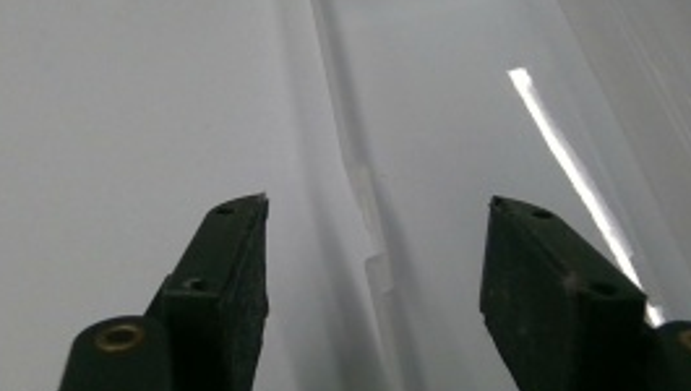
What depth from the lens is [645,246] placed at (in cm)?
13.1

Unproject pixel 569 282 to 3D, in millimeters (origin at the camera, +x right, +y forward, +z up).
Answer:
(28, 72, -11)

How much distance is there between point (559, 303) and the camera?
73 millimetres

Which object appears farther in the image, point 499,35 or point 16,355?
point 499,35

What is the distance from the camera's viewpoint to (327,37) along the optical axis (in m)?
0.17

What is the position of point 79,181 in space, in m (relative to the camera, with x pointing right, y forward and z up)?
(-0.074, 0.154, 0.004)

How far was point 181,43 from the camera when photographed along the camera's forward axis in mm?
173

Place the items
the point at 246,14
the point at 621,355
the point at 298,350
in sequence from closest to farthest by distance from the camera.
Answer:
the point at 621,355 < the point at 298,350 < the point at 246,14

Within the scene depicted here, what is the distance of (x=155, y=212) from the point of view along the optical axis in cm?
14.7

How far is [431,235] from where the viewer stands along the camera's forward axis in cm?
13.7

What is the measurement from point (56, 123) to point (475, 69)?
122 mm

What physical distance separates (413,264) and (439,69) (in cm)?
5.8

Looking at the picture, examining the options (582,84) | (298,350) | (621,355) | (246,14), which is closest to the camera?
(621,355)

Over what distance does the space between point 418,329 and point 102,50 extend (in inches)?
5.07

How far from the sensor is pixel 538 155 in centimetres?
14.4

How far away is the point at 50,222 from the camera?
14.9cm

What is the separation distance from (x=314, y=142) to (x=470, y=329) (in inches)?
2.46

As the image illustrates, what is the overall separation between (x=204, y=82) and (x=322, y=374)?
91mm

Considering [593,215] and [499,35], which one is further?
[499,35]

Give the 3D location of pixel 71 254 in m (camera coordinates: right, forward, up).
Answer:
(-0.071, 0.144, -0.015)

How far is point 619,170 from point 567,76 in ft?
0.10

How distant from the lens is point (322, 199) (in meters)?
0.14

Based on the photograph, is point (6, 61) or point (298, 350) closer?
point (298, 350)
